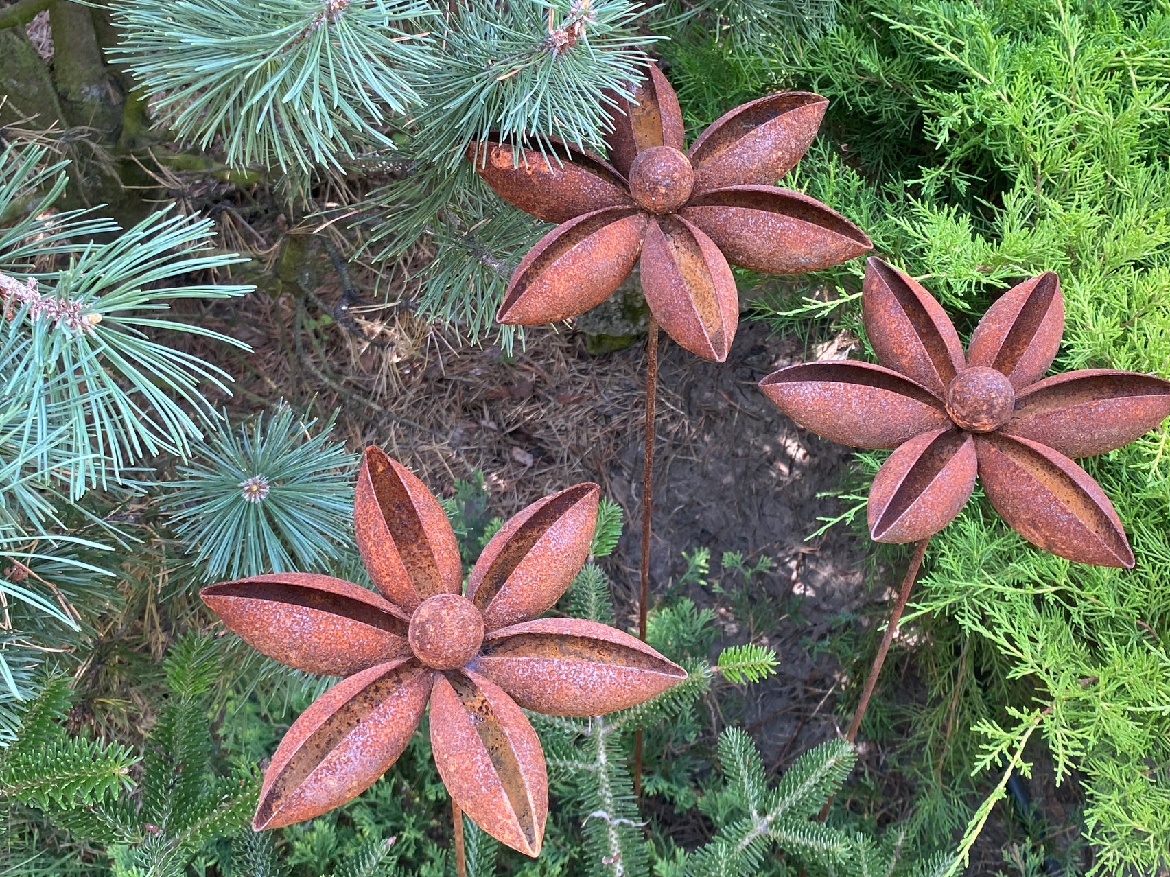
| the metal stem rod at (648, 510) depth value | 25 in. |
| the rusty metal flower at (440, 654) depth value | 19 in. |
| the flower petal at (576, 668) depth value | 20 in. |
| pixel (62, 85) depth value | 31 in. |
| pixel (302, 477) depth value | 26 in. |
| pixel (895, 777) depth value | 37 in. |
